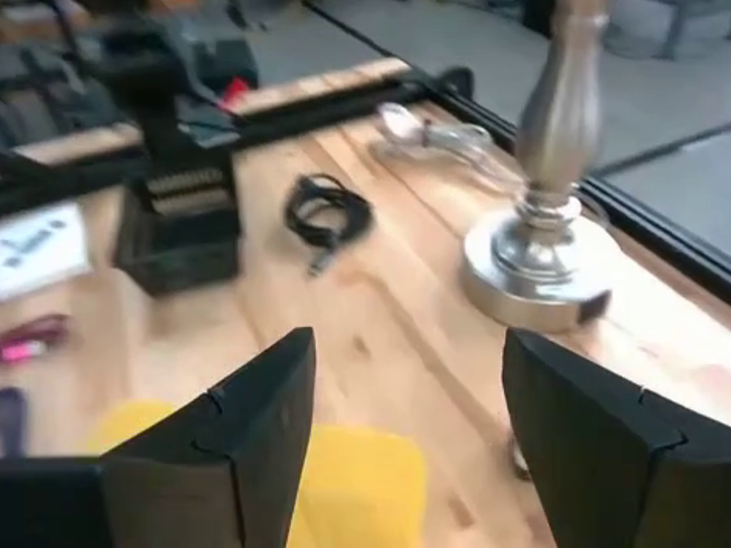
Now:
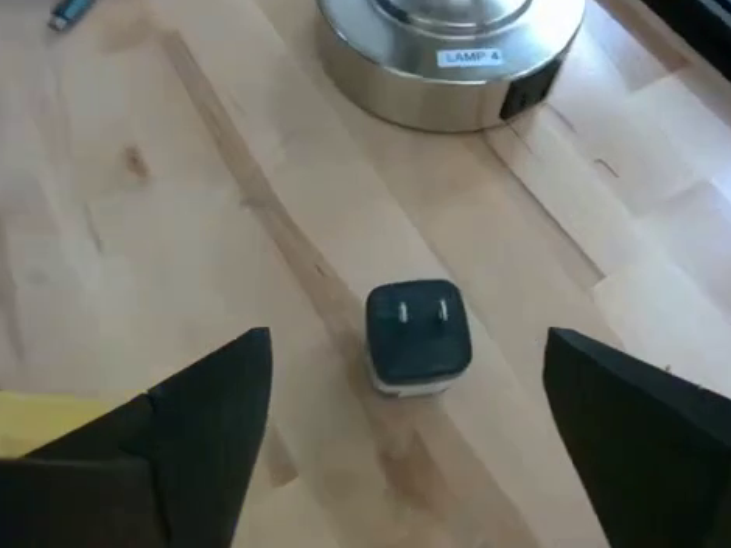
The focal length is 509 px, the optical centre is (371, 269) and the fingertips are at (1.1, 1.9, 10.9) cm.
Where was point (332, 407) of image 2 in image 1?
[491, 488]
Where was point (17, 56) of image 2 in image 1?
[291, 289]
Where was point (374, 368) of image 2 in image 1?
[511, 461]
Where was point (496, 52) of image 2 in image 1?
[569, 287]
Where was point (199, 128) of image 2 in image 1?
[396, 327]
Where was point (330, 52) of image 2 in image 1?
[469, 285]
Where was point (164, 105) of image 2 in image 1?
[375, 315]
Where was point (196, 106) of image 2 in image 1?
[392, 315]
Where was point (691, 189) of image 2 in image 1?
[707, 365]
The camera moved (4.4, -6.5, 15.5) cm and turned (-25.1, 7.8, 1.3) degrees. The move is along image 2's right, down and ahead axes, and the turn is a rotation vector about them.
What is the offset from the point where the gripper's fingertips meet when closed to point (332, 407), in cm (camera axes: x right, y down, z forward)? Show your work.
Same point in image 1: (491, 488)
Lens distortion: small
With the camera's turn undone = (491, 488) rotated by (25.1, -7.8, -1.3) degrees = (414, 249)
Shift in y = 249 - 407 = -158 px
Pixels from centre = 249 - 269 = -20 px
Depth = (focal length * move down - pixels from centre * move ahead) / shift = (509 * (-6.5) - (-20) * 15.5) / (-158) = (-3308.5 - (-310)) / (-158) = -2998.5 / (-158) = 19.0 cm
Right of the camera = (x - centre x) * depth / focal length = (332 - 371) * 19.0 / 509 = -1.5 cm
Down from the camera = (y - centre y) * depth / focal length = (407 - 269) * 19.0 / 509 = 5.2 cm
From the fingertips = (right, down, depth) - fingertips = (-1.5, 5.2, 19.0) - (1.1, 1.9, 10.9) = (-2.6, 3.3, 8.1) cm
Between the fingers? no
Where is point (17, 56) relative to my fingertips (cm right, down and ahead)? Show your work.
Same point in image 1: (291, 289)
Lens distortion: small
With the camera's turn undone = (291, 289) rotated by (25.1, -7.8, -1.3) degrees = (204, 54)
Shift in x = 204 - 17 = 187 px
Pixels from centre = 204 - 371 = -167 px
Depth = (focal length * move right - pixels from centre * move ahead) / shift = (509 * 4.4 - (-167) * 15.5) / 187 = (2239.6 - (-2588.5)) / 187 = 4828.1 / 187 = 25.8 cm
Right of the camera ~ -18.2 cm
Down from the camera ~ -11.0 cm
From the fingertips = (right, down, depth) - fingertips = (-18.2, -11.0, 25.8) - (1.1, 1.9, 10.9) = (-19.3, -12.9, 14.9) cm
Between the fingers? no
